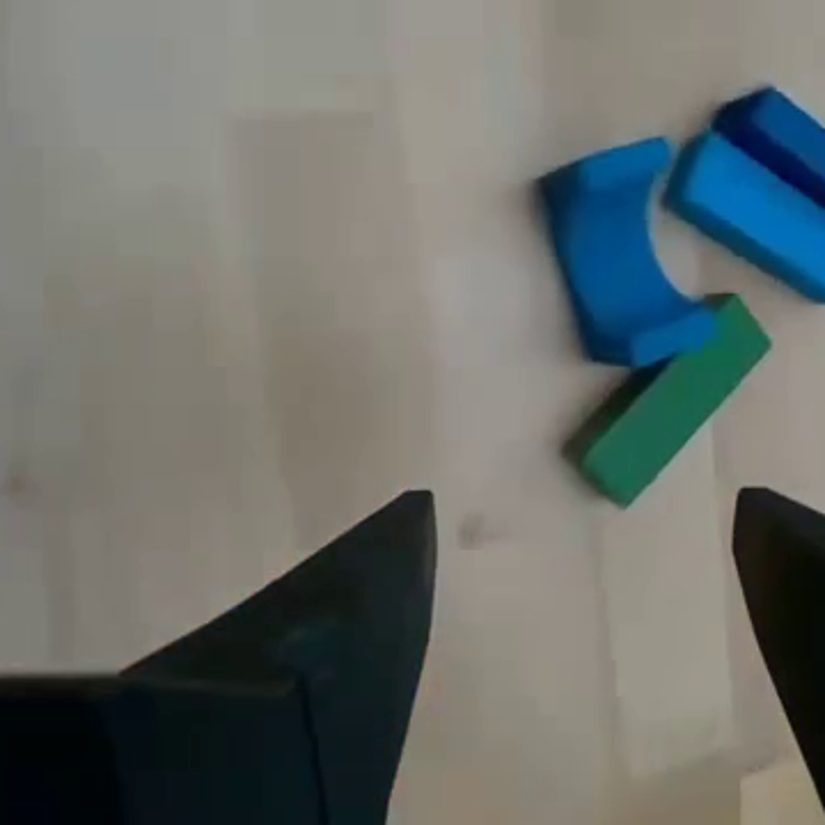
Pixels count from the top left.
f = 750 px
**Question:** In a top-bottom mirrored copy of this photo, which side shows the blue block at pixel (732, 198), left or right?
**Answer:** right

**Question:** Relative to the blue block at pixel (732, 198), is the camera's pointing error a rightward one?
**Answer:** no

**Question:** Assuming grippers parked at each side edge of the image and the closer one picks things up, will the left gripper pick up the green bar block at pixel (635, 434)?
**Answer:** no

